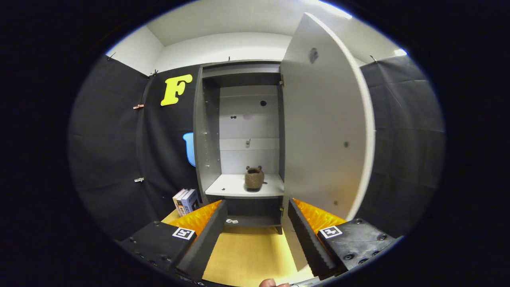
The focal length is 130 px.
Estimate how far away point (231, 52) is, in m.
0.849
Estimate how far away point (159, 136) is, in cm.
81.6
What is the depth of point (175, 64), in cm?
81.6
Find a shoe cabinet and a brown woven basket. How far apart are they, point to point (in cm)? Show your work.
Shoe cabinet: at (241, 131), depth ≈ 73.5 cm
Brown woven basket: at (254, 177), depth ≈ 51.3 cm
Difference across the image ≈ 25.9 cm
Depth difference = 73.5 − 51.3 = 22.2 cm
Straight-line distance = √(difference across the image² + depth difference²) = √(25.9² + 22.2²) = 34.1 cm
